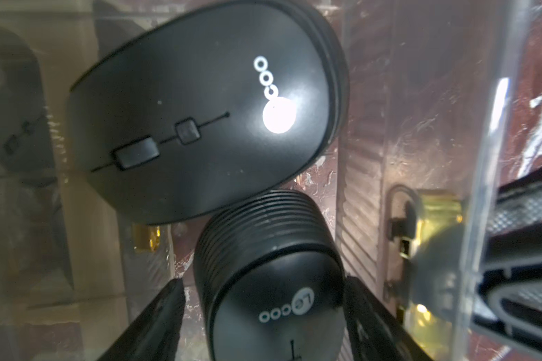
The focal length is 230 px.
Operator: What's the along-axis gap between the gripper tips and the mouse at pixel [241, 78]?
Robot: 13 mm
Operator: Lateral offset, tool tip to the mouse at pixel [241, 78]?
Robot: Left 7 mm
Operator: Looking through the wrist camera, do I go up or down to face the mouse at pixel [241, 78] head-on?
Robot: Up
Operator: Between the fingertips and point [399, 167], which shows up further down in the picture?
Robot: The fingertips
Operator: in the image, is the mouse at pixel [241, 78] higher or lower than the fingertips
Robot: Higher
